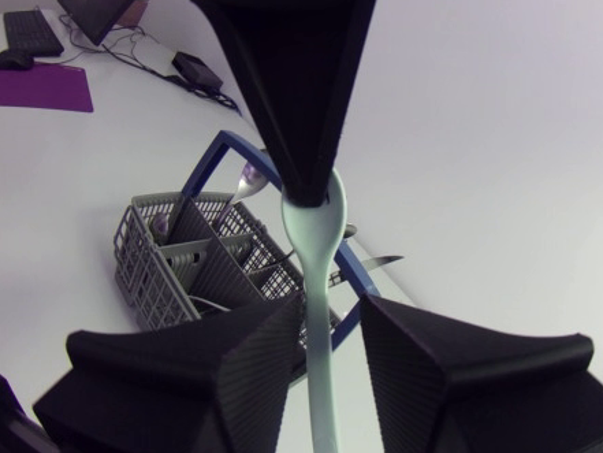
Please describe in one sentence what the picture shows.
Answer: A black gripper holds a pale green spoon above a white surface, with a grey cutlery basket with a blue handle behind it and a keyboard, a mouse and cables in the background.
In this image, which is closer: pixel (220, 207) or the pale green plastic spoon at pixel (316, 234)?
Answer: The pale green plastic spoon at pixel (316, 234)
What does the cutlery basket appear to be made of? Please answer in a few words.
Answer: It appears to be plastic.
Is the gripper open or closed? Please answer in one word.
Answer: Closed
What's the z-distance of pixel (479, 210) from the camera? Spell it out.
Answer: Sixty-four centimetres
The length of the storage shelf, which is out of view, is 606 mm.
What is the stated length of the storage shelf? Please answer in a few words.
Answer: 606 mm
